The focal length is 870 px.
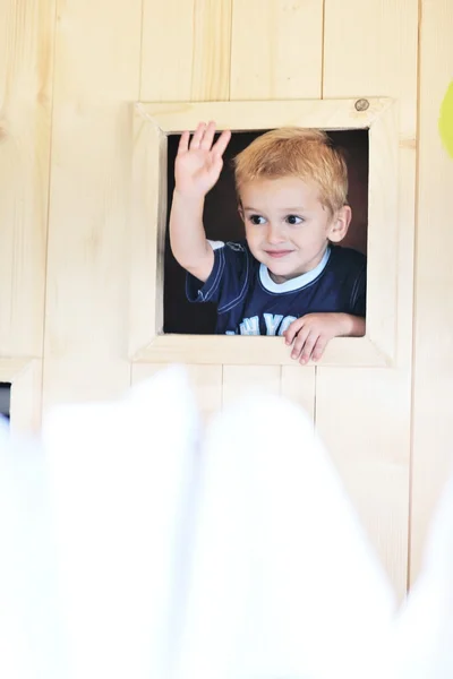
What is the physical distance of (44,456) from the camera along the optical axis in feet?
4.41

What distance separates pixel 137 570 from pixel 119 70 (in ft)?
2.57

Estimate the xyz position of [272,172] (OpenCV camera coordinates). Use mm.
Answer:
(69, -253, 1312)

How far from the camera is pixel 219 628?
1273mm

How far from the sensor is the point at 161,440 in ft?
4.33

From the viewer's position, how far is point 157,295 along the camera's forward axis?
52.6 inches

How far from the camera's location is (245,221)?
133 centimetres

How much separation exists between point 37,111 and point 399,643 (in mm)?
979

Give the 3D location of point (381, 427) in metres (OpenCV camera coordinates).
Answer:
(0.23, 0.13, 1.28)

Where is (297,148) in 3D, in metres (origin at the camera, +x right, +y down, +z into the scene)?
(0.11, -0.29, 1.30)

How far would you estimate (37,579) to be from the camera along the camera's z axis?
133 centimetres

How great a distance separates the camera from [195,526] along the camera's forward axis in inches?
51.0

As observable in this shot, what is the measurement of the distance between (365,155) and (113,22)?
1.51 ft

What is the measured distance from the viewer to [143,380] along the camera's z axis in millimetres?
1338

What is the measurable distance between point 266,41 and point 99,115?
287mm

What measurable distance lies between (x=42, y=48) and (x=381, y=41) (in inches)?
21.2

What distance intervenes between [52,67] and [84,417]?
0.56 m

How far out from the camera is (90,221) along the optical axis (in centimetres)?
137
